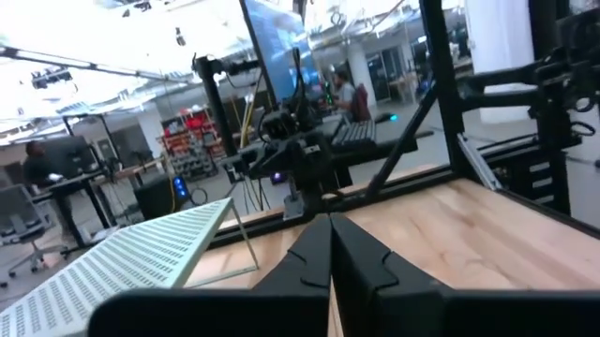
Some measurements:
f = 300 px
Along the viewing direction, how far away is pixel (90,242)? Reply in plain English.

13.6 ft.

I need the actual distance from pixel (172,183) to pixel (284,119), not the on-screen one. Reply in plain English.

My estimate is 14.3 ft.

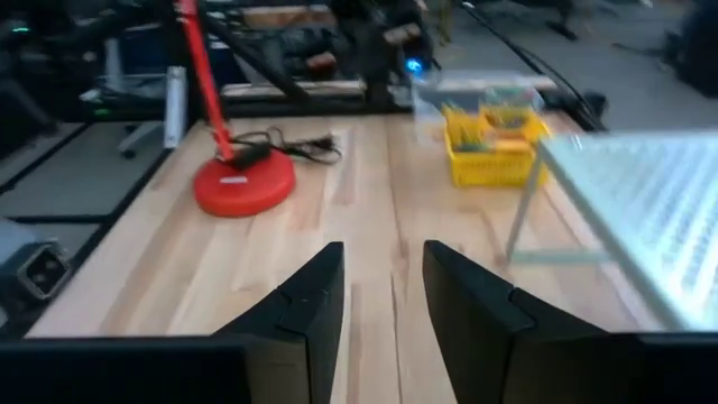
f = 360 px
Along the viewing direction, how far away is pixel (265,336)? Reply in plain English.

0.2 ft.

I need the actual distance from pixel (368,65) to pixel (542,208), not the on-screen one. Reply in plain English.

My estimate is 1.0 ft.

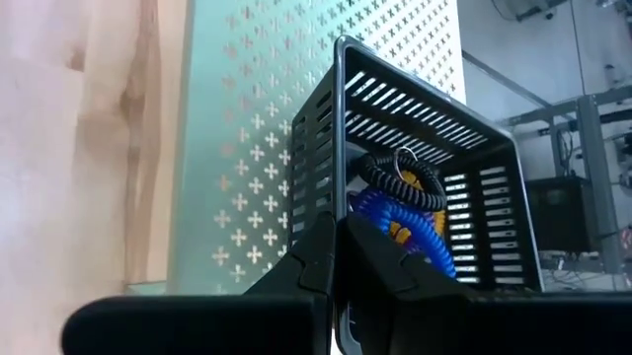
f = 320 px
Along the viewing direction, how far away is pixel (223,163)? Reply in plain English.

0.5 ft.

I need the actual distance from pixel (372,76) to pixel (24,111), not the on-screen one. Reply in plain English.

My estimate is 0.8 ft.

